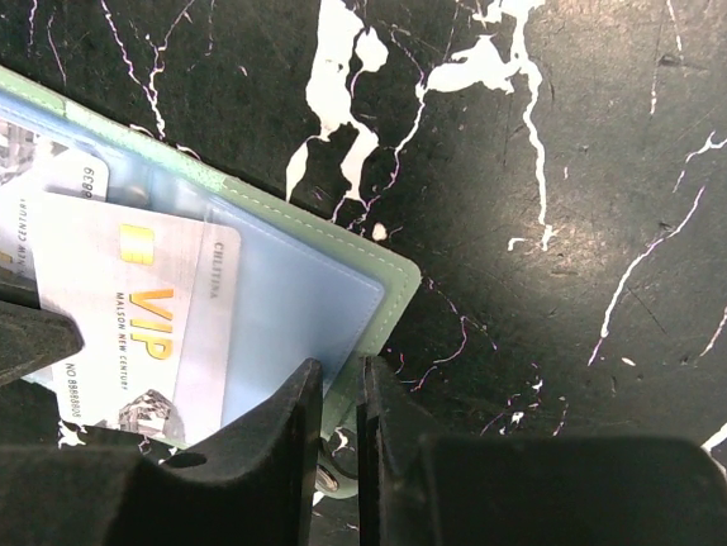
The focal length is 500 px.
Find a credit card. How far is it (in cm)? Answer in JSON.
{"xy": [126, 271], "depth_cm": 13.9}
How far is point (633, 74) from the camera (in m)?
0.107
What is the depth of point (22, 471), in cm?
3.2
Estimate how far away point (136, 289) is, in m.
0.142
